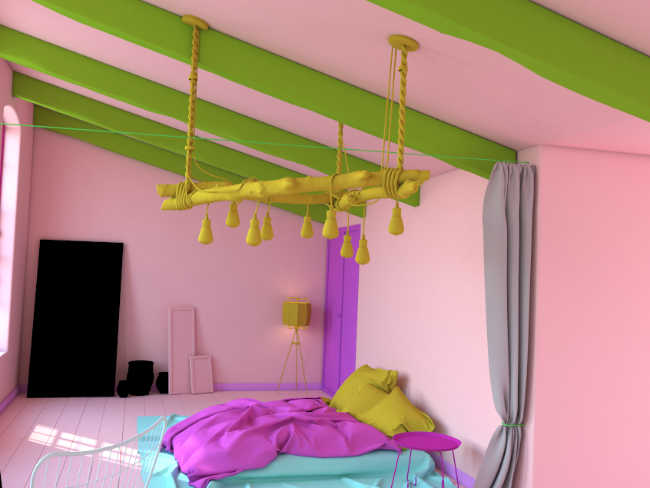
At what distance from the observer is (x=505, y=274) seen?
17.1ft

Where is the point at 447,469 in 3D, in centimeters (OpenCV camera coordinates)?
(117, 216, 649)

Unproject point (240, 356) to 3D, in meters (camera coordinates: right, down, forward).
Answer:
(-1.32, 1.76, 10.61)

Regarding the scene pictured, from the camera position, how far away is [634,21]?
128 inches

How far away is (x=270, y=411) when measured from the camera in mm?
7050

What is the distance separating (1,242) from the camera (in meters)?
8.79

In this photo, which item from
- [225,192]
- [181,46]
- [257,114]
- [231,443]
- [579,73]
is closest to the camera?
[579,73]

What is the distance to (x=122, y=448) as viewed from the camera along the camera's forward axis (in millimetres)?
6980

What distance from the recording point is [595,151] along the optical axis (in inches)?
212

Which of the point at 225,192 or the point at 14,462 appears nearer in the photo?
the point at 225,192

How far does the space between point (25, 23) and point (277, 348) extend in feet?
20.3

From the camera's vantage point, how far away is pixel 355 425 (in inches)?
261

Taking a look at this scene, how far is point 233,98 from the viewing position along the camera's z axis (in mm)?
6535

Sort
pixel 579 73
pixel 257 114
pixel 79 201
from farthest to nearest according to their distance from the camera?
pixel 79 201, pixel 257 114, pixel 579 73

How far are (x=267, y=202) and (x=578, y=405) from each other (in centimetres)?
286

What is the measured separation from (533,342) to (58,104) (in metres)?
6.20

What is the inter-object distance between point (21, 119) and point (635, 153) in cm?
730

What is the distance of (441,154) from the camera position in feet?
17.7

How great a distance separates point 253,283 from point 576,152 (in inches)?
249

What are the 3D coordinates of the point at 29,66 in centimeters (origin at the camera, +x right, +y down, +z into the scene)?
(-283, -170, 655)

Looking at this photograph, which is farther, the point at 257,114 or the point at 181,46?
the point at 257,114

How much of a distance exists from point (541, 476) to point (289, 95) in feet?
11.3

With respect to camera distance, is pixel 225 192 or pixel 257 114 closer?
pixel 225 192
